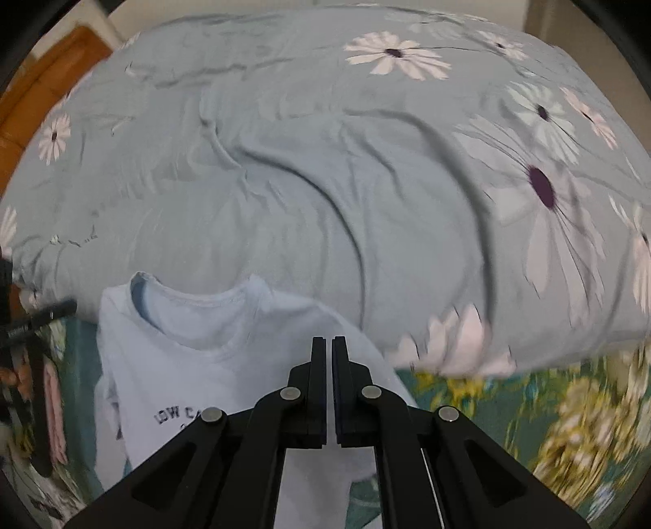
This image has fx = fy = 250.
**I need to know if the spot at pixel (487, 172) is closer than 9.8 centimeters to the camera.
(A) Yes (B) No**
B

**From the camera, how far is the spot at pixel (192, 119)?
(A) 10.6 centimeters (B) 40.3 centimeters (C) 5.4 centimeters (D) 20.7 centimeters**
B

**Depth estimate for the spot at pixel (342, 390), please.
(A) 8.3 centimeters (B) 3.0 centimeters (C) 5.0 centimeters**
A

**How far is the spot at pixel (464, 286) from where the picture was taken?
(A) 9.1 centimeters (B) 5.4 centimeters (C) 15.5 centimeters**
C

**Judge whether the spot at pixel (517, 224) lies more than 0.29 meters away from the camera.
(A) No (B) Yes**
A

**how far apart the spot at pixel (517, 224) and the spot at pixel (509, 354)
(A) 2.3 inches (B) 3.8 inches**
B

